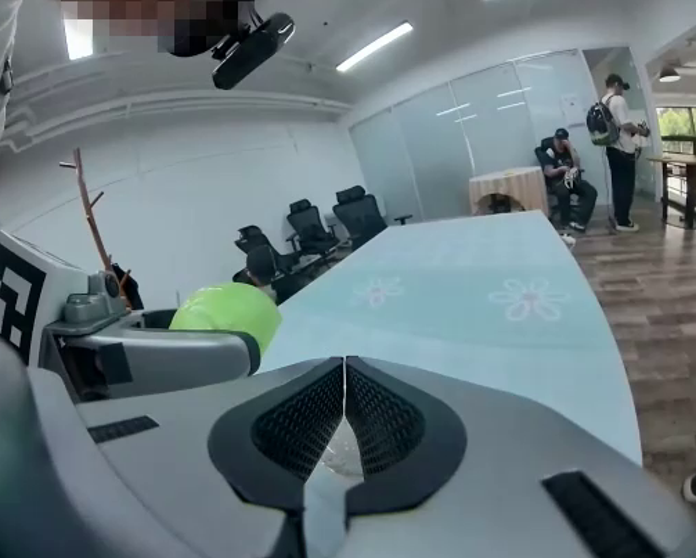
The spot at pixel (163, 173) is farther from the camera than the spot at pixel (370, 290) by 1.16 m.
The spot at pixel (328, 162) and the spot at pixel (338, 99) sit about 1.37 m from each other.
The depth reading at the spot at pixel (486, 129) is 2.27 m.
